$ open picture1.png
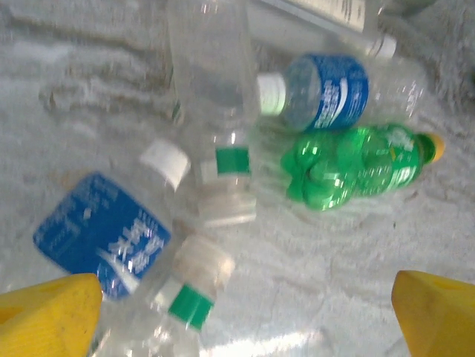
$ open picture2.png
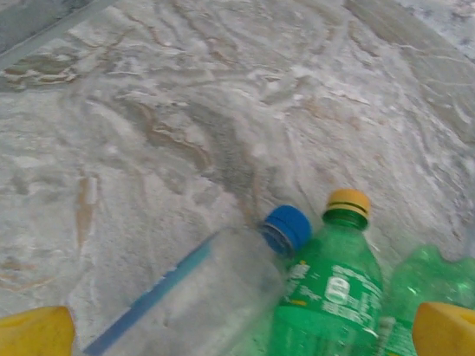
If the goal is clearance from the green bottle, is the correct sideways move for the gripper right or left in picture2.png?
left
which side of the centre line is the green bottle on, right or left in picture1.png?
right
